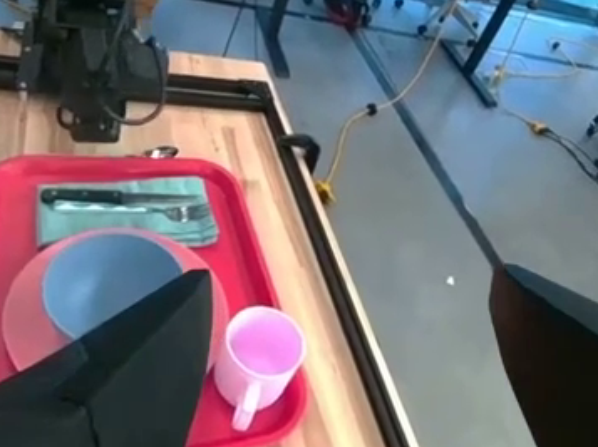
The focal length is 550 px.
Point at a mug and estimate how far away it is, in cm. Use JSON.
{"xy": [262, 355], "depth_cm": 61.3}
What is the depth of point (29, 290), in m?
0.61
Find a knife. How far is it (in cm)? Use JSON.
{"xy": [106, 196], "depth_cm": 75.9}
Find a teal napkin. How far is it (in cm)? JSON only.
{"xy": [61, 221], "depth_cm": 70.3}
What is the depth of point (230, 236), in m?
0.78
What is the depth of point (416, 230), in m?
2.30
